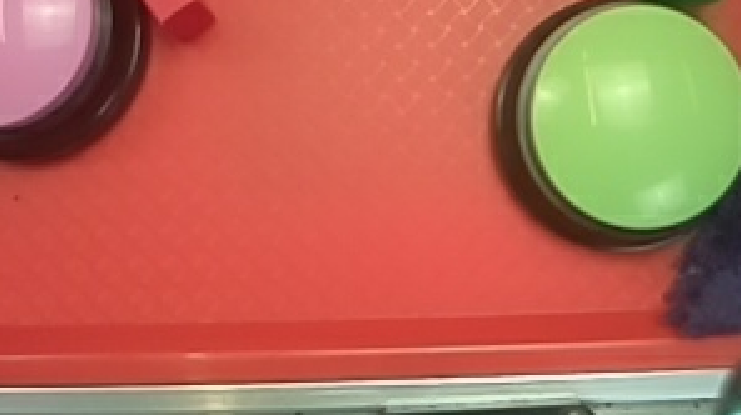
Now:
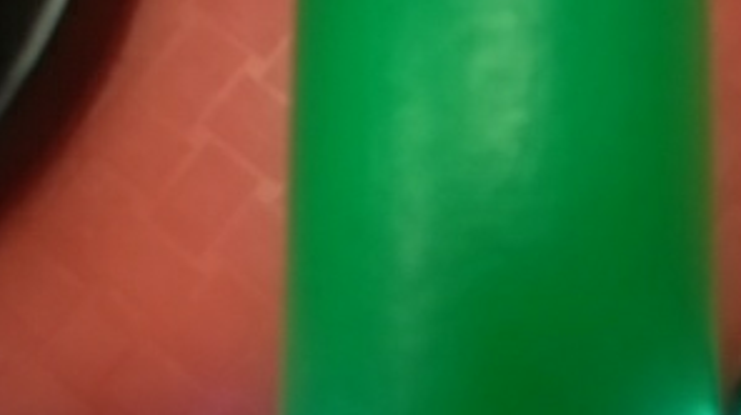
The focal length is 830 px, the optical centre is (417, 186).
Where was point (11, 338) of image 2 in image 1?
out of view
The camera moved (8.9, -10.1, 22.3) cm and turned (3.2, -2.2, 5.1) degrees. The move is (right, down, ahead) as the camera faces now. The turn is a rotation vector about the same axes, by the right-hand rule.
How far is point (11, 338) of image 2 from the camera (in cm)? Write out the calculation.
Same point in image 1: out of view, so can't triangulate
Depth by eye ≈ 7.3 cm
